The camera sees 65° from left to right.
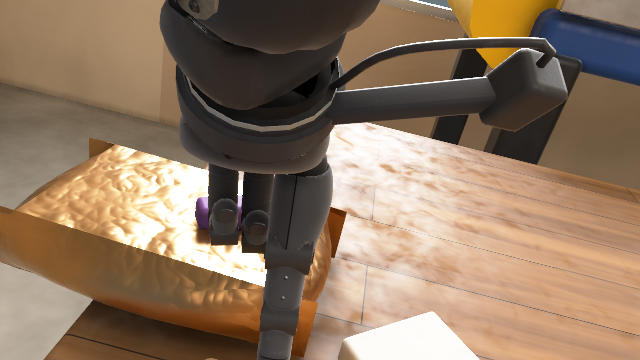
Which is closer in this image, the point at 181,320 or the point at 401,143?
the point at 181,320

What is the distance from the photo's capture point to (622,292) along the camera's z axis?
0.580 meters

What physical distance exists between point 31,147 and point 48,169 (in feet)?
0.654

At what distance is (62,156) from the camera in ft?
6.753

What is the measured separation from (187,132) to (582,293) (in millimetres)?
520

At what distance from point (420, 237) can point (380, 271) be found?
0.097m

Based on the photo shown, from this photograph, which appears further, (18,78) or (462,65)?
(18,78)

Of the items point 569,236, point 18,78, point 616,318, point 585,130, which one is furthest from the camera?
point 18,78

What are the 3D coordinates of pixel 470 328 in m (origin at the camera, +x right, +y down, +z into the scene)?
(0.142, 0.140, 0.472)

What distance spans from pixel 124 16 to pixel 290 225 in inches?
93.53

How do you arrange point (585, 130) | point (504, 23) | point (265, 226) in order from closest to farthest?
point (265, 226) < point (504, 23) < point (585, 130)

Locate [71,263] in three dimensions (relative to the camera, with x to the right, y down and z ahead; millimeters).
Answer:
(-188, 63, 378)

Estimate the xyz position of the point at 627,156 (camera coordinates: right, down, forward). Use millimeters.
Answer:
(1389, -106, 2255)

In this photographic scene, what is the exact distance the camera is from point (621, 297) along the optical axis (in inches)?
22.47

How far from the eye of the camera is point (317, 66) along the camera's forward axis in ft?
0.593

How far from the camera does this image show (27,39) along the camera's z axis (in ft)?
7.960

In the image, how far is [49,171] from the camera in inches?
76.55

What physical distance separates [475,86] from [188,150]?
12.1cm

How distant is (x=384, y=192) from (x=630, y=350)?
323 mm

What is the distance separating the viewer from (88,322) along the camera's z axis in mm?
387

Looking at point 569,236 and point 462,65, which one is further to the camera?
point 462,65

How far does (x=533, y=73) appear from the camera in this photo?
159 millimetres

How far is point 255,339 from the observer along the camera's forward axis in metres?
0.386
